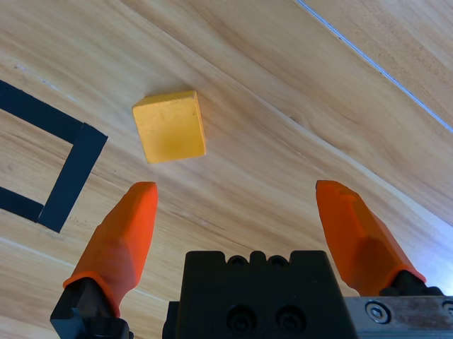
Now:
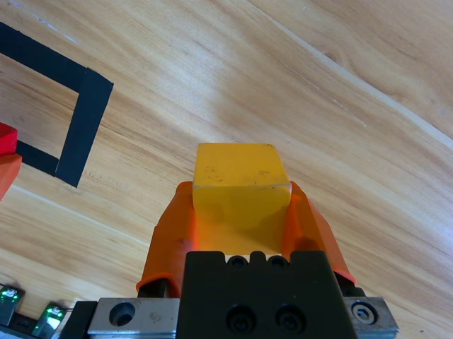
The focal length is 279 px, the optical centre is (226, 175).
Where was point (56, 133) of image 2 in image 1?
[44, 181]
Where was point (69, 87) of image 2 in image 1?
[63, 139]
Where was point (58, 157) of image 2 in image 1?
[43, 204]
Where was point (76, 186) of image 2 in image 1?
[58, 232]
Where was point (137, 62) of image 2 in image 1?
[132, 119]
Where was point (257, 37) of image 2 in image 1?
[236, 102]
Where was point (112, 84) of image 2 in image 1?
[106, 137]
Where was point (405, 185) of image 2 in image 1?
hidden
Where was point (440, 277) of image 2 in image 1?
hidden
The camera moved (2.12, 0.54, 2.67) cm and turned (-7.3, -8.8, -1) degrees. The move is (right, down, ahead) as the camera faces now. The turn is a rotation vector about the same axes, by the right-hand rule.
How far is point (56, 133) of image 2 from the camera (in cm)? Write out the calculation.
Match in image 1: (44, 181)
Lens distortion: small
With the camera's turn undone = (44, 181) rotated by (7.3, 8.8, 1) degrees = (99, 144)
Parallax in x = 99 - 56 = 43 px
Pixels from centre = 99 - 226 = -127 px
Depth = (focal length * move right - pixels from centre * move ahead) / parallax = (279 * 2.12 - (-127) * 2.67) / 43 = (591.48 - (-339.09)) / 43 = 930.57 / 43 = 21.6 cm
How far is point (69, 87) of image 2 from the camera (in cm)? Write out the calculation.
Match in image 1: (63, 139)
Lens distortion: small
With the camera's turn undone = (63, 139) rotated by (7.3, 8.8, 1) degrees = (114, 104)
Parallax in x = 114 - 69 = 45 px
Pixels from centre = 114 - 226 = -112 px
Depth = (focal length * move right - pixels from centre * move ahead) / parallax = (279 * 2.12 - (-112) * 2.67) / 45 = (591.48 - (-299.04)) / 45 = 890.52 / 45 = 19.8 cm
